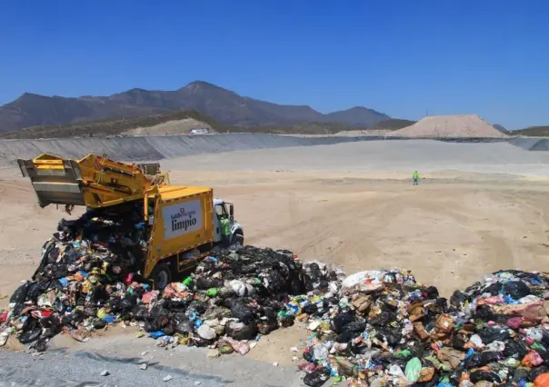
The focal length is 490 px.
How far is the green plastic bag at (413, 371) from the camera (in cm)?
727.7
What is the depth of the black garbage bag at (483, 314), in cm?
831.6
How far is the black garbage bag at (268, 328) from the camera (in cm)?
923.4
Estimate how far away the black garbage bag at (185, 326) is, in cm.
905.5
